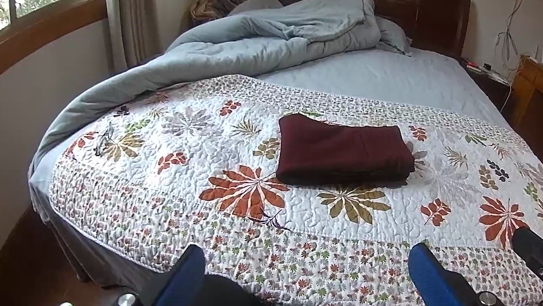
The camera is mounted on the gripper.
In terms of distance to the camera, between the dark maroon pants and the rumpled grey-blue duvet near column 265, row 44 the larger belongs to the rumpled grey-blue duvet.
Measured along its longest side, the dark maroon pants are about 30 cm.
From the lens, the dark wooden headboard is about 156 cm away.
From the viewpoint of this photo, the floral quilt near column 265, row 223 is 45 cm away.
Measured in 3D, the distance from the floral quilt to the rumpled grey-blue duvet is 96 cm.
